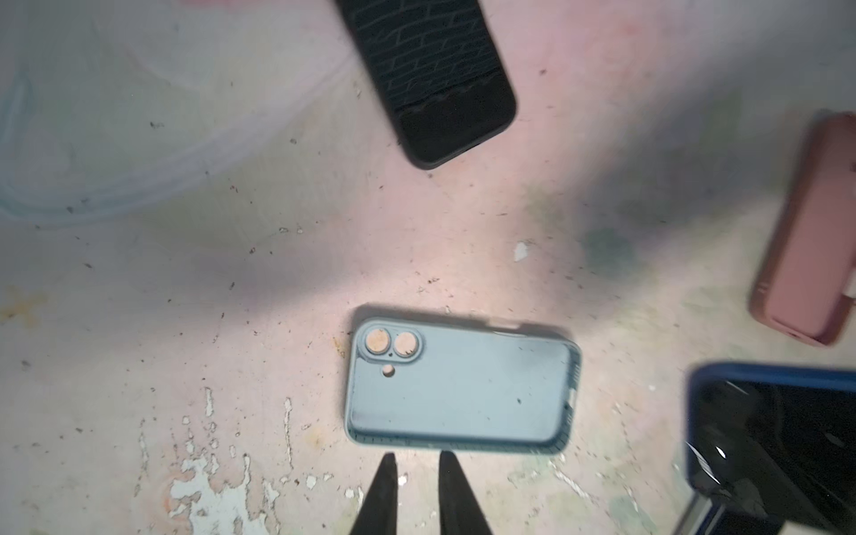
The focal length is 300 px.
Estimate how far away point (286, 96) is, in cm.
17.2
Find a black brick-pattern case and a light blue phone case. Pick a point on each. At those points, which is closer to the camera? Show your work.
Black brick-pattern case: pixel (431, 78), depth ≈ 17.3 cm
Light blue phone case: pixel (459, 388), depth ≈ 19.7 cm
Depths: 17.3 < 19.7
Closer to the camera: black brick-pattern case
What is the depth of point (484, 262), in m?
0.19
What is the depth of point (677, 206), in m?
0.21
